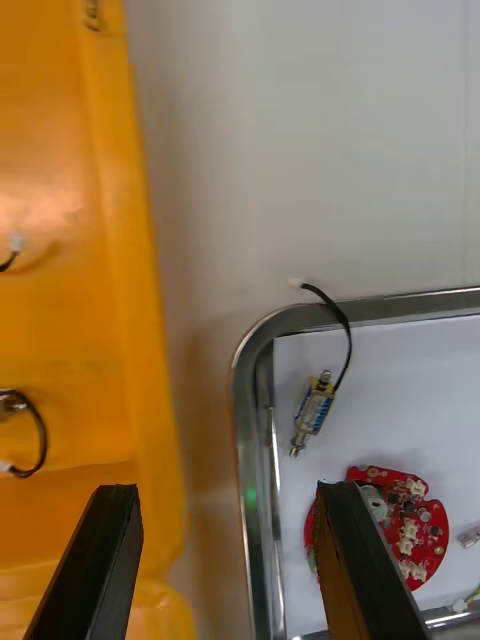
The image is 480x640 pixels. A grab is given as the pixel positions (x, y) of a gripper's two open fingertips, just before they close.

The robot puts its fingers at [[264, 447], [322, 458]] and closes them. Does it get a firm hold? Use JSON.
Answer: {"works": false, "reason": "slips"}

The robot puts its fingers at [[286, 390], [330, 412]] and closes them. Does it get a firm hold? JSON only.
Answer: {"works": true}

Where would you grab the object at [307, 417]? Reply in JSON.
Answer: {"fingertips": [[276, 403], [331, 419]]}

